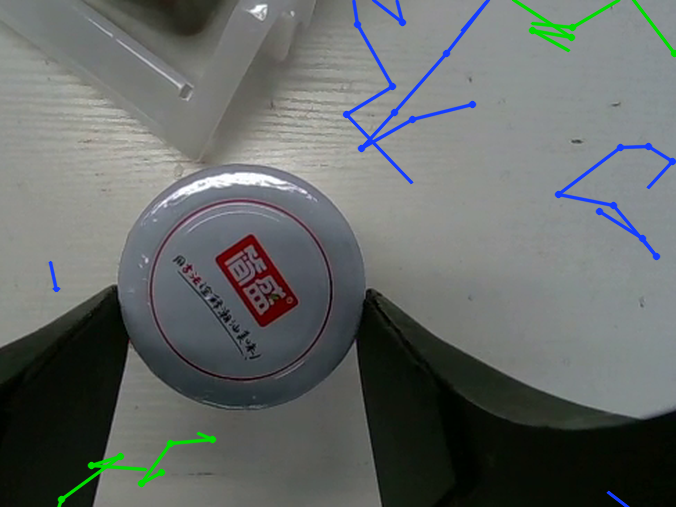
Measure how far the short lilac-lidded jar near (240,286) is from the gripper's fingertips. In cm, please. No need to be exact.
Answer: 2
